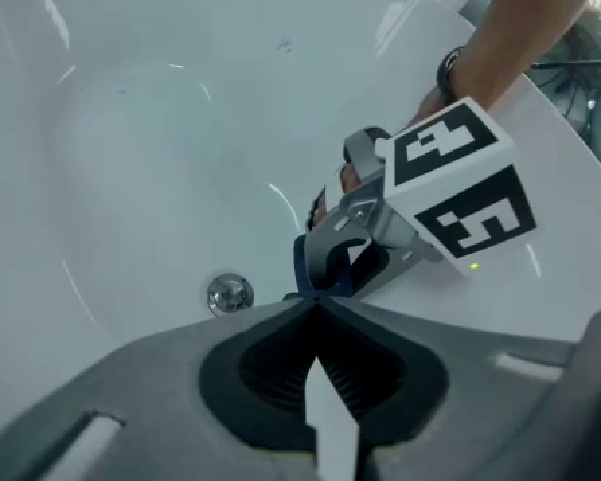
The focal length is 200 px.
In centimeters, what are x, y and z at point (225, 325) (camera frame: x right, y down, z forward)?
(-3.1, 3.5, 8.1)

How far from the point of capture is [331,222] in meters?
0.146

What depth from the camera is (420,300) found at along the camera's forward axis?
0.776 ft

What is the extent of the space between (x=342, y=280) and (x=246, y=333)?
0.127 m

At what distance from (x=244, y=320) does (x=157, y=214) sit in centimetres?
30.5

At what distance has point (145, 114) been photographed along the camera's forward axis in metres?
0.325

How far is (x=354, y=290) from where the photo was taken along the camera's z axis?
0.204 metres

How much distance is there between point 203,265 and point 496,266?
39.0 cm

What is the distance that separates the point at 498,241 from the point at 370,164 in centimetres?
9.3

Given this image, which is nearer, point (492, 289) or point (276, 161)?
point (492, 289)

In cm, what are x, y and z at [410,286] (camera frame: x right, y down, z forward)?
(14.2, 6.5, 24.5)

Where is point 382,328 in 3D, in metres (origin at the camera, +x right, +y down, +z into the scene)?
(0.031, 0.036, 0.075)

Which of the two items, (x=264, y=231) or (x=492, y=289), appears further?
(x=264, y=231)

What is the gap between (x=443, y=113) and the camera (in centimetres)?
8.8

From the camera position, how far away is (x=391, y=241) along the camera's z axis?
0.127 meters

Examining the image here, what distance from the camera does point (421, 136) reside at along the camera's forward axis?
9.5 centimetres

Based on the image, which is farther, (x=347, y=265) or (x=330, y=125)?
(x=330, y=125)

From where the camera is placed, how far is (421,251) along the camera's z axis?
0.526 feet

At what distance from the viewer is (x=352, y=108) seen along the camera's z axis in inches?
10.27

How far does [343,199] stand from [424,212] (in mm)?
54

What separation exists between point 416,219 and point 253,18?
0.491 metres
